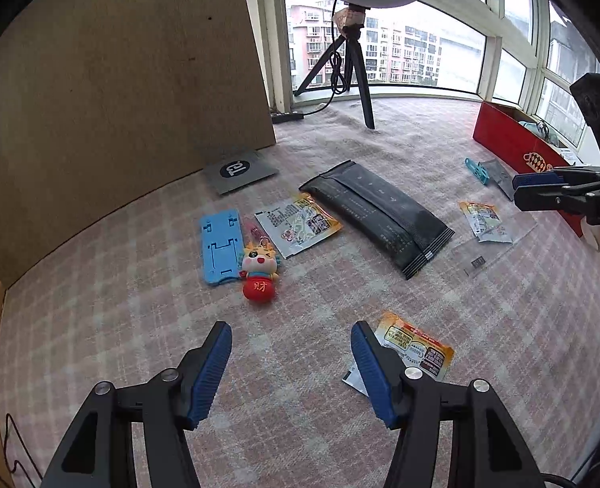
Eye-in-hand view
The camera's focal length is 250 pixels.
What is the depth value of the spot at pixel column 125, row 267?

200 mm.

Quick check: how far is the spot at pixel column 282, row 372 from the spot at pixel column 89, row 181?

Looks like 322 mm.

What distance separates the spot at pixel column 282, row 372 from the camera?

Looks like 141 mm.

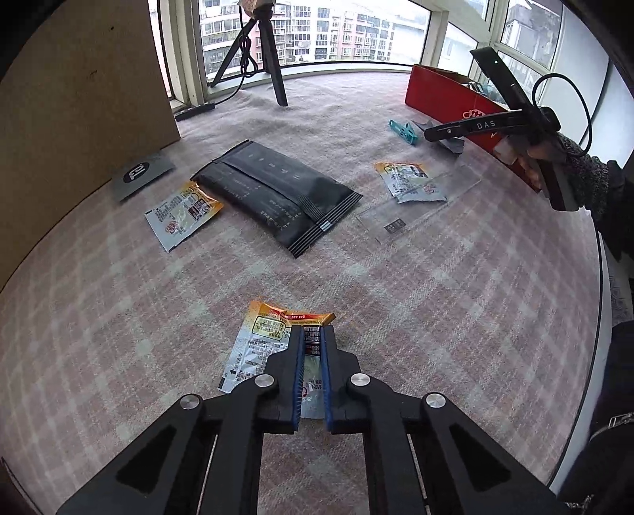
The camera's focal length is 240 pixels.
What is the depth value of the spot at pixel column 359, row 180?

214 mm.

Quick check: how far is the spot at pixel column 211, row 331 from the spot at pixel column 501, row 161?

Looks like 458 mm.

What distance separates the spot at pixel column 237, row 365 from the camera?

Looks like 123 mm.

